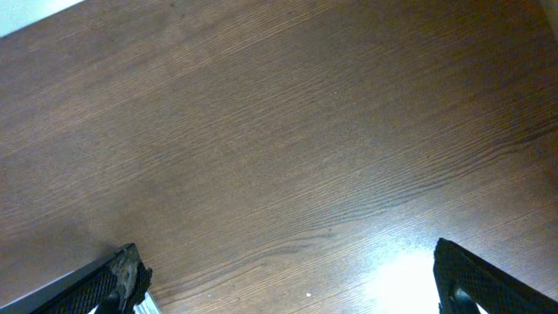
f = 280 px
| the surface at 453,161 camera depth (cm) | 37.0 |
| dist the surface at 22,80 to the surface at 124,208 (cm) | 22.1 |
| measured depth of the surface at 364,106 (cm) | 37.1 |
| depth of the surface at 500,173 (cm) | 36.9 |
